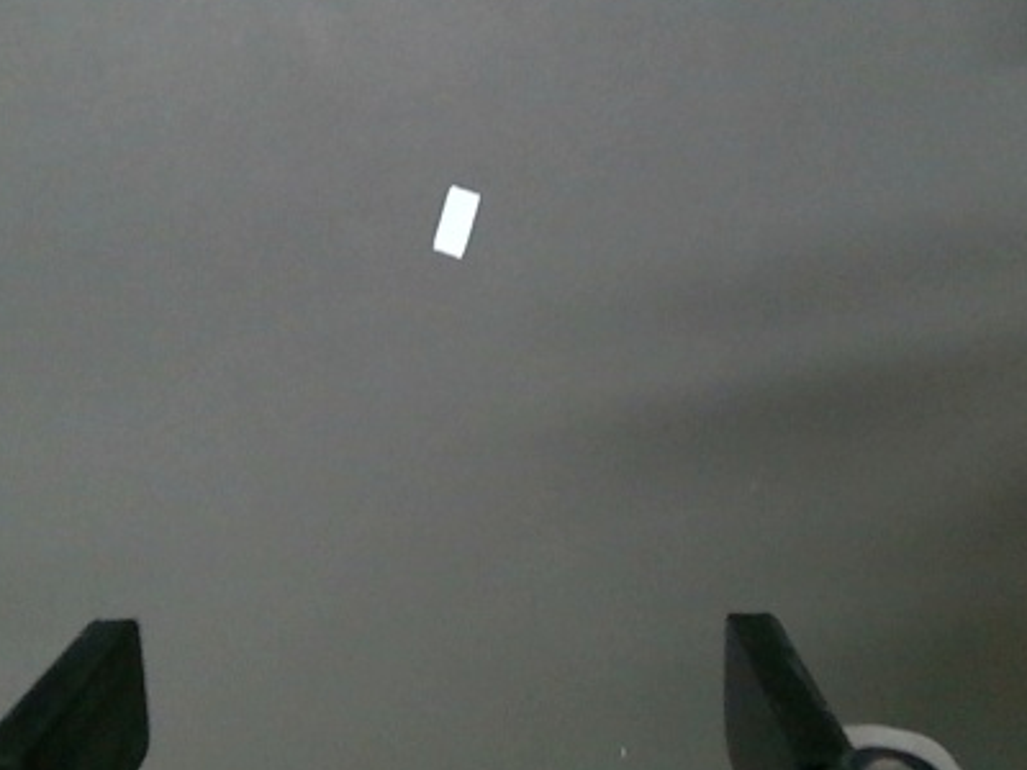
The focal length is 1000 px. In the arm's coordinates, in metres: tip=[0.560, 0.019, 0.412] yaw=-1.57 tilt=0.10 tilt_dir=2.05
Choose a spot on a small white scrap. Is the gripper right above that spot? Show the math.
Small white scrap: pixel (460, 201)
Spot straight below the gripper: (537, 244)
Error right in the picture ≈ -0.042 m
Error up in the picture ≈ 0.025 m
Picture right, in the arm's axes = (cos(yaw), sin(yaw)) = (cos(-1.57), sin(-1.57)) = (0.001, -1.000)
Picture up, in the arm's axes = (-sin(yaw), cos(yaw)) = (1.000, 0.001)
Move = error right × picture right + error up × picture up = -0.042 × (0.001, -1.000) + 0.025 × (1.000, 0.001) = (0.025, 0.042) m
New position = tip + move = (0.560, 0.019) + (0.025, 0.042) = (0.585, 0.061) m
Distance to move = √(0.025² + 0.042²) = 0.049 m
Lined up (within 0.02 m)? 0.049 ≥ 0.02, so no
